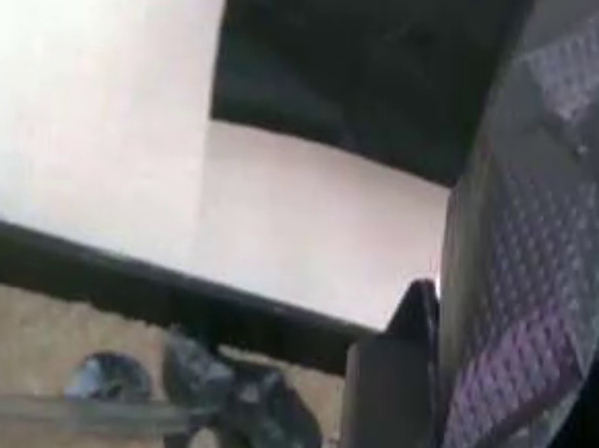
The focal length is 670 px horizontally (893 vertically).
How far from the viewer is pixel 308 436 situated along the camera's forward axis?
1.877ft

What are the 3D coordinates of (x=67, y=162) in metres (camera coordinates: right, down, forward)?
(-0.160, -0.031, 0.502)

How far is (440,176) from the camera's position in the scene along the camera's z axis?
17.44 inches

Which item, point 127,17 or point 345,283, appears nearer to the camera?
point 127,17

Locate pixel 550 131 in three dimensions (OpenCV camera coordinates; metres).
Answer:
(0.035, -0.010, 0.090)

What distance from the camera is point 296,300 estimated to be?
0.574 metres

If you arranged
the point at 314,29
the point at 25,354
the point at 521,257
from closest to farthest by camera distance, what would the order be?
1. the point at 521,257
2. the point at 314,29
3. the point at 25,354

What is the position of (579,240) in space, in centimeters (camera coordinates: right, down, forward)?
(3.6, 0.1, 8.2)

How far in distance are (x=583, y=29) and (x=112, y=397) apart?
499 millimetres

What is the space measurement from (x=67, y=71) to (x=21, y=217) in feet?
0.374

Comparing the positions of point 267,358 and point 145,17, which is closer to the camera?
point 145,17

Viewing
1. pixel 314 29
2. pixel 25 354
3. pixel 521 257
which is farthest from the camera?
pixel 25 354

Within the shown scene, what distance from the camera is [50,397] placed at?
508 millimetres

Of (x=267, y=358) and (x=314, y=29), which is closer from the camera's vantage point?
(x=314, y=29)

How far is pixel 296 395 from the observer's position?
1.943ft

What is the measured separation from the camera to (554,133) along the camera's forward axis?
90 millimetres

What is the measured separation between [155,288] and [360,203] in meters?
0.177

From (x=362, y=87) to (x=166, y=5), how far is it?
0.125 meters

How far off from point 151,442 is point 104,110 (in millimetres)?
193

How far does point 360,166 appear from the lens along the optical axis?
0.496m

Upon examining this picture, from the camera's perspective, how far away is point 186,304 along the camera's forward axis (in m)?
0.571

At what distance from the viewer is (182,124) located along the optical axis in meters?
0.482

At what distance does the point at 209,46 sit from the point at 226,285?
17.0 cm
